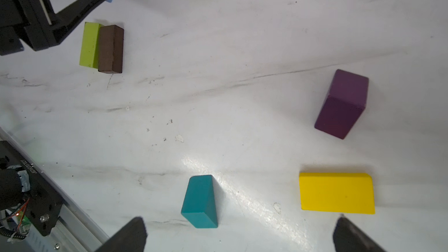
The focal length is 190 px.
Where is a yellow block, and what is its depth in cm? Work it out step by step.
Pixel: (337, 193)
Opposite edges: (336, 212), (337, 173)
Apparent span = sqrt((337 - 336)^2 + (212 - 173)^2) = 39 px
Actual span: about 3.3 cm
Distance = focal length * actual span / apparent span = 190 * 3.3 / 39 = 16.1 cm
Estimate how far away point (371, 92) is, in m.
0.179
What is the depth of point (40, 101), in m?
0.344
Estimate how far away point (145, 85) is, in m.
0.265
